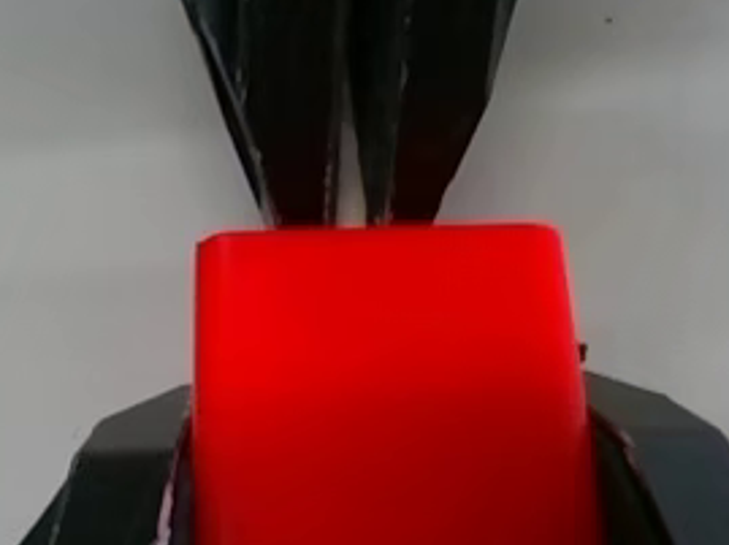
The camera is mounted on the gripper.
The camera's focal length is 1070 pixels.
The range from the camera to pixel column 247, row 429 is 7.5 cm.
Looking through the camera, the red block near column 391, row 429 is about 7.5 cm away.
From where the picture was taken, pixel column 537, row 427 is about 7.6 cm away.
